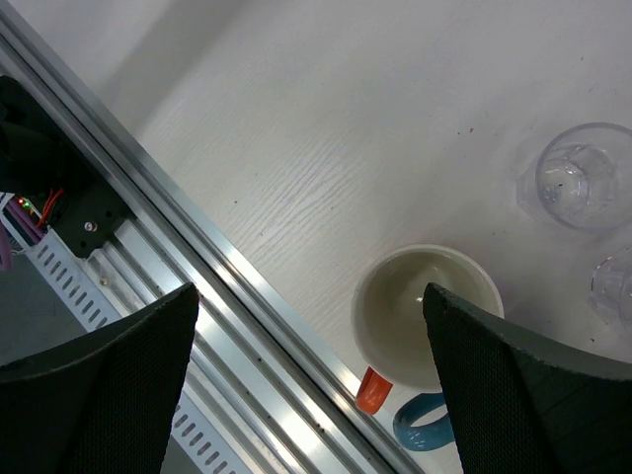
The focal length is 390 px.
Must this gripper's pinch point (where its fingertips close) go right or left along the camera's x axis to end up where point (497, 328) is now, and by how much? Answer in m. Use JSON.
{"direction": "right", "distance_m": 0.048}

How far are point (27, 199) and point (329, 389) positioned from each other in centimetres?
35.1

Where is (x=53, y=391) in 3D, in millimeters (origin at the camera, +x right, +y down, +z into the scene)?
(-46, 27, 67)

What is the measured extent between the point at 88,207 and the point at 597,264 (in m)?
0.431

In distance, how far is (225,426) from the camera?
344 mm

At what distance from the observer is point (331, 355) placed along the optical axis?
330 millimetres

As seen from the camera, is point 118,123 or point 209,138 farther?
point 118,123

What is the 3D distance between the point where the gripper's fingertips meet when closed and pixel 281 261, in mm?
185

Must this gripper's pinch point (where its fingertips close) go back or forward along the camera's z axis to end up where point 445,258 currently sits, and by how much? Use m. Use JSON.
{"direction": "forward", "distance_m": 0.107}

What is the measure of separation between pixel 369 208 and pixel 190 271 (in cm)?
17.1

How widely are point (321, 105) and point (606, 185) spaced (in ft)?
0.736

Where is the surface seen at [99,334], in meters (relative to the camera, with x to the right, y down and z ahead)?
(-0.055, 0.025, 0.097)

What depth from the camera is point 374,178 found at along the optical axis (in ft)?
1.034

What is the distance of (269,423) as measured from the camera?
337mm

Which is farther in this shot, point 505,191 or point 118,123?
point 118,123

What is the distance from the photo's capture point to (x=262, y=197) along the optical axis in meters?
0.336

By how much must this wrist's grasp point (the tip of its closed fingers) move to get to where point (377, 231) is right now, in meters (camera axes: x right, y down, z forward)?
(0.053, -0.026, 0.166)

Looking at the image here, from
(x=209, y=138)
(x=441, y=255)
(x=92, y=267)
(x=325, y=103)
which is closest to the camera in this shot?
(x=441, y=255)

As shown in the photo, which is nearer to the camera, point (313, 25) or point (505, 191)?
point (505, 191)

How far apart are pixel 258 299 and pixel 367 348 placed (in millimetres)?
149

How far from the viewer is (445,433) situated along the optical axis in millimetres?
222

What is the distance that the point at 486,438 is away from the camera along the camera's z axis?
0.312 feet

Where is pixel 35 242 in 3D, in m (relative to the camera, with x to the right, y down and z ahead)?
(-0.283, 0.005, 0.387)

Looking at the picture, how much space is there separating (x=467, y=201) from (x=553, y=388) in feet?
0.822

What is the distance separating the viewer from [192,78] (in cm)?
35.0

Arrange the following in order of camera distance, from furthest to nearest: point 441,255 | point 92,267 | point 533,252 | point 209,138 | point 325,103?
1. point 92,267
2. point 209,138
3. point 325,103
4. point 533,252
5. point 441,255

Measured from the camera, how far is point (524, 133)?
0.955 ft
